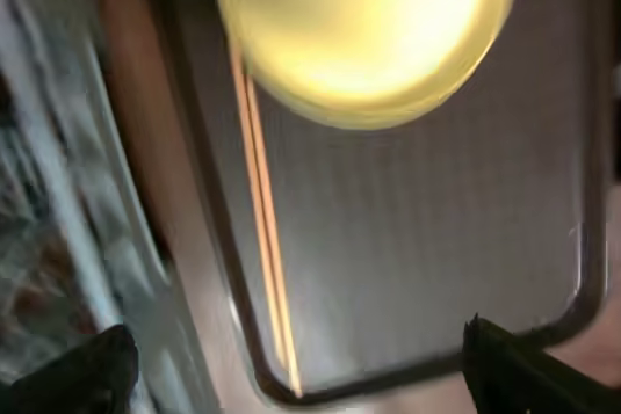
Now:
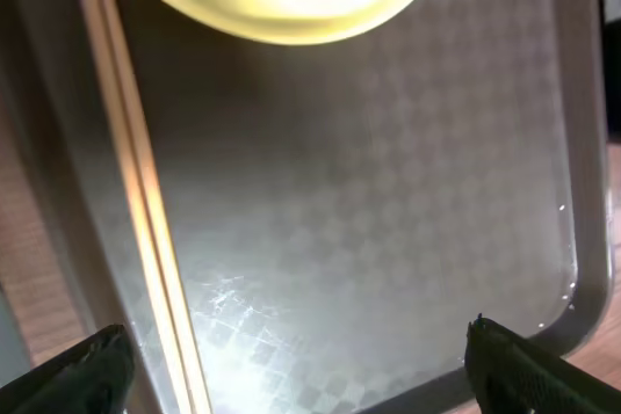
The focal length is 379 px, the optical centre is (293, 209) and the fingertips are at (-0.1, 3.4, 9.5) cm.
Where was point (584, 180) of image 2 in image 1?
[593, 209]
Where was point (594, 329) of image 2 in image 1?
[587, 326]
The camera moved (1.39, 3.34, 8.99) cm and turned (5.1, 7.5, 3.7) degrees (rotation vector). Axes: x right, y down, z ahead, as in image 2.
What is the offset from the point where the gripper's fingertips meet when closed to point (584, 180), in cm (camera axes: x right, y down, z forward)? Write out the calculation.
In image 1: (593, 209)
Lens distortion: small
Corrected for the turn = (593, 209) rotated by (-5.1, -7.5, -3.7) degrees = (520, 225)
Parallax in x = 520 − 584 = -64 px
Pixels from centre = 520 − 293 = 227 px
Depth = (focal length × move right − pixels from centre × move ahead) ÷ parallax = (379 × 1.39 − 227 × 8.99) ÷ (-64) = (526.81 − 2040.73) ÷ (-64) = -1513.92 ÷ (-64) = 23.7 cm
Right of the camera ≈ 18.5 cm
Down from the camera ≈ -1.8 cm
Offset = (right, down, depth) − fingertips = (18.5, -1.8, 23.7) − (-0.1, 3.4, 9.5) = (18.6, -5.2, 14.2) cm
Between the fingers? no
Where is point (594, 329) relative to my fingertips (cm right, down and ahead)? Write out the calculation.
In image 1: (587, 326)
Lens distortion: small
Corrected for the turn = (587, 326) rotated by (-5.1, -7.5, -3.7) degrees = (529, 335)
Parallax in x = 529 − 594 = -65 px
Pixels from centre = 529 − 293 = 236 px
Depth = (focal length × move right − pixels from centre × move ahead) ÷ parallax = (379 × 1.39 − 236 × 8.99) ÷ (-65) = (526.81 − 2121.64) ÷ (-65) = -1594.83 ÷ (-65) = 24.5 cm
Right of the camera ≈ 19.8 cm
Down from the camera ≈ 7.9 cm
Offset = (right, down, depth) − fingertips = (19.8, 7.9, 24.5) − (-0.1, 3.4, 9.5) = (19.9, 4.5, 15.0) cm
Between the fingers? no
